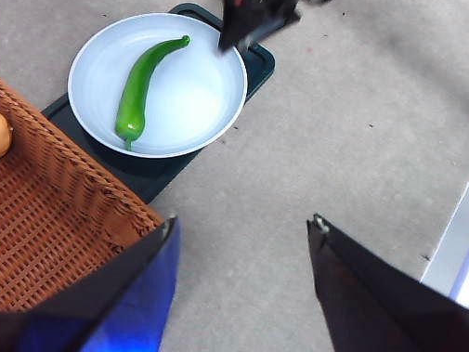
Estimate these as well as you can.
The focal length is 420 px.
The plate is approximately 202mm in width.
